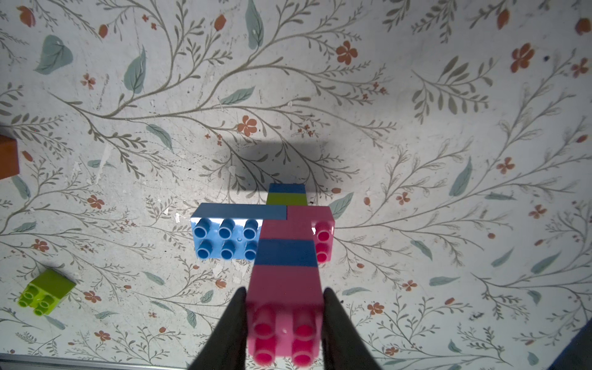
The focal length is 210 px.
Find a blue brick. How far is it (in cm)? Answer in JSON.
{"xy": [278, 252], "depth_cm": 10.7}
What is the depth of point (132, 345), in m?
0.269
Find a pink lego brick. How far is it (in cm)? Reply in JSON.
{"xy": [307, 217], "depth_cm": 13.9}
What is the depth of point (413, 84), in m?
0.159
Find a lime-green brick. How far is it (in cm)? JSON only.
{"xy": [276, 198], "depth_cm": 16.6}
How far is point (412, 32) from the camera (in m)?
0.147
